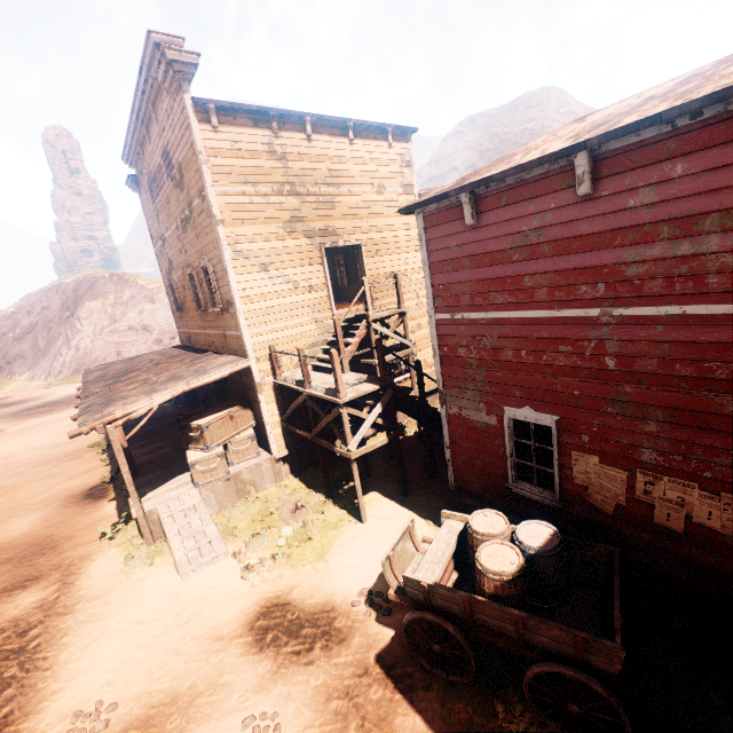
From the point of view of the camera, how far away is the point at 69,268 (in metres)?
71.8

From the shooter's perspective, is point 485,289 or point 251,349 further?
point 251,349

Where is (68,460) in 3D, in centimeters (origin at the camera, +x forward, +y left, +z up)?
(1728, 1407, -446)

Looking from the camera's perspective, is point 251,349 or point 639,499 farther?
point 251,349

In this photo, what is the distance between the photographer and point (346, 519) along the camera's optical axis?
31.6 ft

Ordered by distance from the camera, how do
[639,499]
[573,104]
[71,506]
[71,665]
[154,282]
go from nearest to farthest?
[639,499]
[71,665]
[71,506]
[154,282]
[573,104]

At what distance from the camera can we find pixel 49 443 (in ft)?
66.8

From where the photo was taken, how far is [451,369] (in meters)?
7.42

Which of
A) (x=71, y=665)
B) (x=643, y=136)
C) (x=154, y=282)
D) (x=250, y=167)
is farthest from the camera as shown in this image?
(x=154, y=282)

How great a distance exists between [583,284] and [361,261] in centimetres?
916

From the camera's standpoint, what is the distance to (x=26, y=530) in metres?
11.7

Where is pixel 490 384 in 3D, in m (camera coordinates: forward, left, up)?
(6.78, -2.30, -0.33)

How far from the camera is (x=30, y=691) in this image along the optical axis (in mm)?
6441

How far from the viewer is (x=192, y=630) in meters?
7.07

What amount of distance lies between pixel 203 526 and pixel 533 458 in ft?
27.0

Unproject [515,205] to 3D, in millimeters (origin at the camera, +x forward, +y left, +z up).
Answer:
(5531, -2256, 2429)

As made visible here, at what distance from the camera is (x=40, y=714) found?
6020mm

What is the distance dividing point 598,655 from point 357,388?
249 inches

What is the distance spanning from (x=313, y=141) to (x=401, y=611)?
42.3 ft

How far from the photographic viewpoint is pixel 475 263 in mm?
6332

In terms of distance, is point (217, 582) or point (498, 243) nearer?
point (498, 243)

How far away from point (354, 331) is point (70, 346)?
175ft

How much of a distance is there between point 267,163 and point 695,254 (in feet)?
34.8
